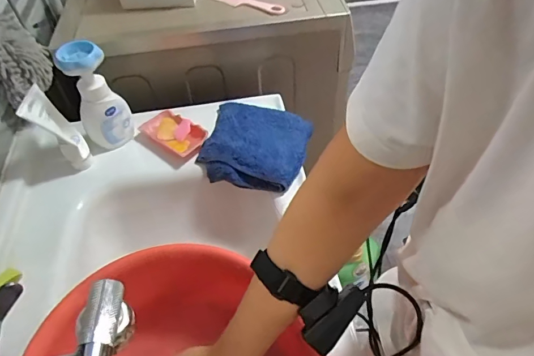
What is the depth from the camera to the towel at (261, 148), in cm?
73.3
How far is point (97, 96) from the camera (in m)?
0.654
